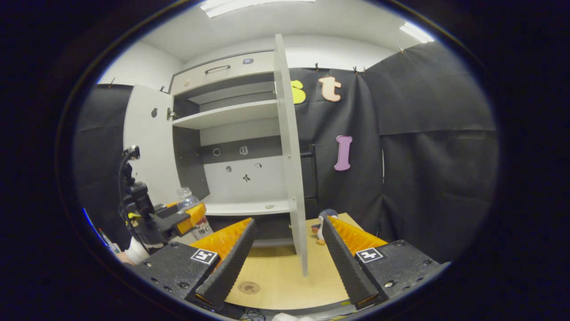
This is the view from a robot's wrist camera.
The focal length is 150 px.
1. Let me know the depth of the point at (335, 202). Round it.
Approximately 107 cm
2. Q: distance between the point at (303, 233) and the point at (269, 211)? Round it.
Approximately 30 cm
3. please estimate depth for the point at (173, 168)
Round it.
Approximately 46 cm
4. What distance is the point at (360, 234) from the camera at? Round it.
Approximately 9 cm
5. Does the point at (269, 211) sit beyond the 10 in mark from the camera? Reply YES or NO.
YES
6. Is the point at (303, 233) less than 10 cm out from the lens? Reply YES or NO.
NO
